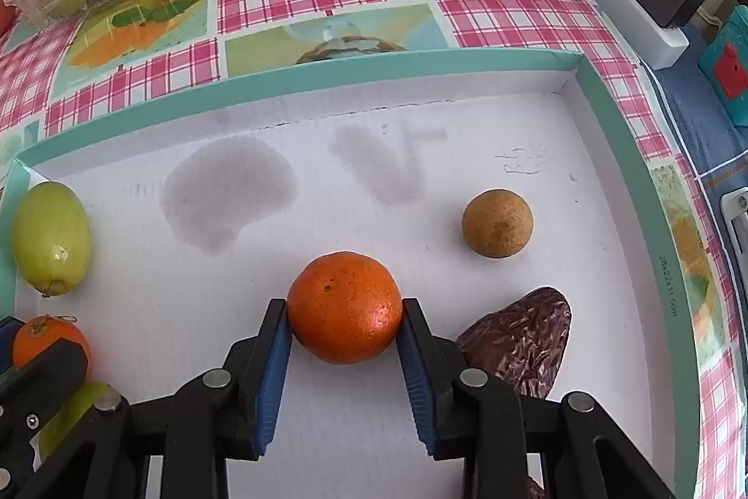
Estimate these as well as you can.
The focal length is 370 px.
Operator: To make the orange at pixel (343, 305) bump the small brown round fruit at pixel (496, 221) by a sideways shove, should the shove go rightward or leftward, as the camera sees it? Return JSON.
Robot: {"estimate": "rightward"}
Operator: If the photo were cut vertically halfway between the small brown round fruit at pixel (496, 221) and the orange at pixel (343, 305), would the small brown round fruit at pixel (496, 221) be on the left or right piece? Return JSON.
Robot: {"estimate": "right"}
